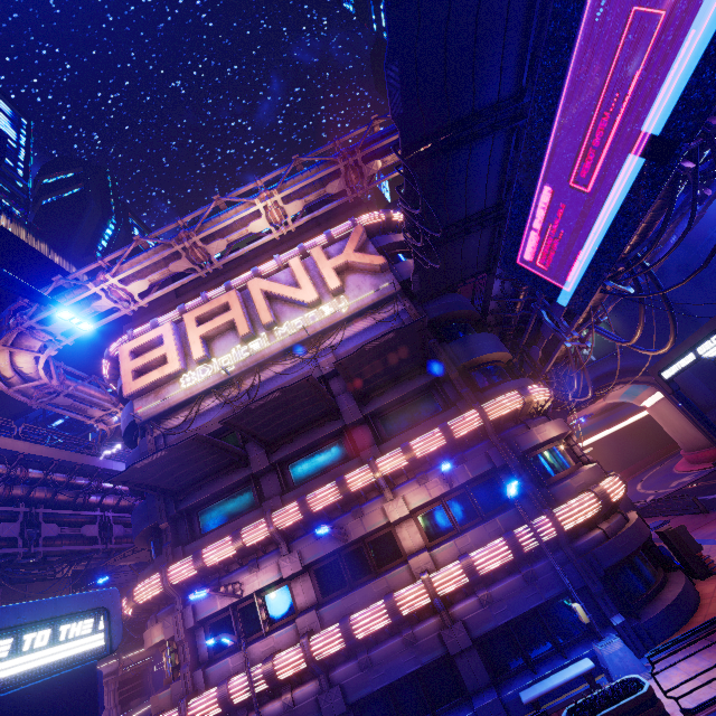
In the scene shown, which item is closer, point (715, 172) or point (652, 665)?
point (652, 665)

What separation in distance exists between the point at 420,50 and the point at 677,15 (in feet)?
17.7

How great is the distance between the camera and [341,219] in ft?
82.8

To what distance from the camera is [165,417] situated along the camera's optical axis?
754 inches

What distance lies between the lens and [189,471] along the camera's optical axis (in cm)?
1633

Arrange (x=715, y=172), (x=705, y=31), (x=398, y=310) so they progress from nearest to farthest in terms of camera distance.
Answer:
(x=705, y=31), (x=715, y=172), (x=398, y=310)

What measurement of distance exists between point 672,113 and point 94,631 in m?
15.5

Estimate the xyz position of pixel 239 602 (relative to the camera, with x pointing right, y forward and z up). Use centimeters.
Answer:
(-501, 1521, -1039)

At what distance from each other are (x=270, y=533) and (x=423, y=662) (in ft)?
24.1

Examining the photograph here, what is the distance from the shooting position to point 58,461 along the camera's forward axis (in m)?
21.4

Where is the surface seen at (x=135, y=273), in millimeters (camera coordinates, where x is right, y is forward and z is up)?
(-12765, 20578, 4855)

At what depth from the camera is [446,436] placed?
1515 cm

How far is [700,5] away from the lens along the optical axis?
713cm

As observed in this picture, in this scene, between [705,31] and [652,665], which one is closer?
[705,31]

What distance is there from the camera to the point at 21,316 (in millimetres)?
19078

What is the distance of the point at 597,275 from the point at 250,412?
14.4m

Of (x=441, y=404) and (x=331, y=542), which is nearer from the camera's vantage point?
(x=331, y=542)

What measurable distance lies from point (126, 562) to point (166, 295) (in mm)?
18069

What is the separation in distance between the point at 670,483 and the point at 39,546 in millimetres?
55207

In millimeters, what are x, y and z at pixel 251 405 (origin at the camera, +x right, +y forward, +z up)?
(-4118, 13797, -1832)

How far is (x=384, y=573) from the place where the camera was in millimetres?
14508

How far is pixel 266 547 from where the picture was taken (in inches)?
621

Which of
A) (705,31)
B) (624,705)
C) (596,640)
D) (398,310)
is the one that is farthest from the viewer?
(398,310)
